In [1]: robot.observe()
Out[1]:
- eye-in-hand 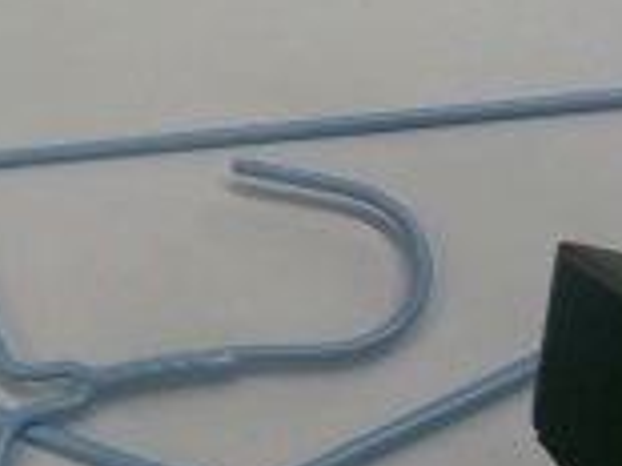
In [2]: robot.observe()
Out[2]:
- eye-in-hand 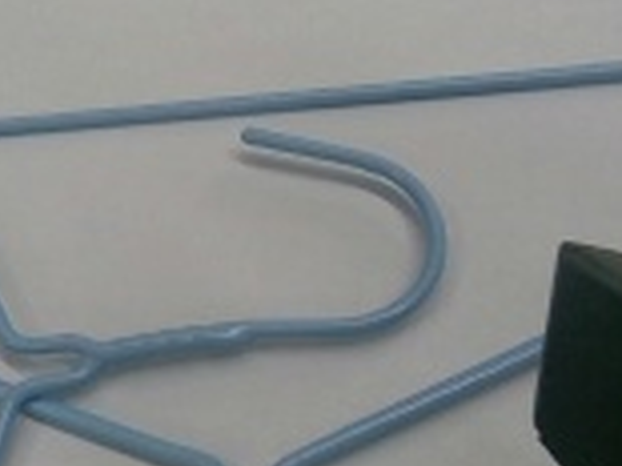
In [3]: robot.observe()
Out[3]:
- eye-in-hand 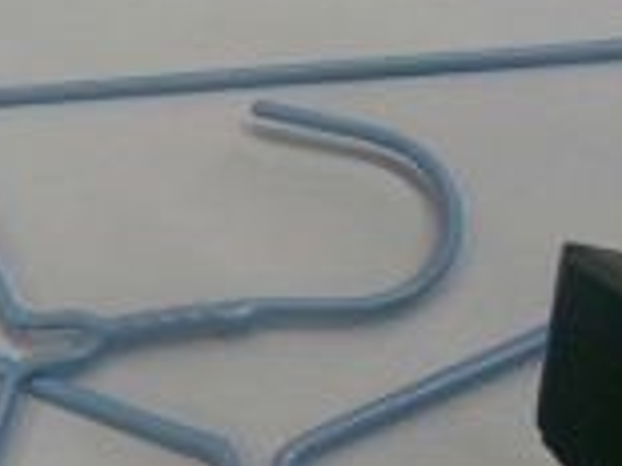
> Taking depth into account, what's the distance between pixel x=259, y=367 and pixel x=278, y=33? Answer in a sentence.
I get 3.8 inches.
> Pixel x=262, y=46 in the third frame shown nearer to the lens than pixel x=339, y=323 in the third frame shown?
no
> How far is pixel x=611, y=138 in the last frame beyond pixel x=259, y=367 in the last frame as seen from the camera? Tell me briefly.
Estimated 1.3 inches.
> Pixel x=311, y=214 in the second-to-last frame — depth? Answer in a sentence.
The camera is 8.4 inches from pixel x=311, y=214 in the second-to-last frame.
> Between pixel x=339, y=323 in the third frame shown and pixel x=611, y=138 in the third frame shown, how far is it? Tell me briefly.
3.1 inches
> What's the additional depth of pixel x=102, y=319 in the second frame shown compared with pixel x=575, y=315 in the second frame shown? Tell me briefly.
3.8 inches more distance.
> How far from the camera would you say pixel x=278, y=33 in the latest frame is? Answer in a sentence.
Its depth is about 9.3 inches.
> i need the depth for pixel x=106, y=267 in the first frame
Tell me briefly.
Roughly 8.5 inches from the viewpoint.
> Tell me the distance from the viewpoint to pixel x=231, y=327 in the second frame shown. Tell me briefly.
Close to 7.7 inches.
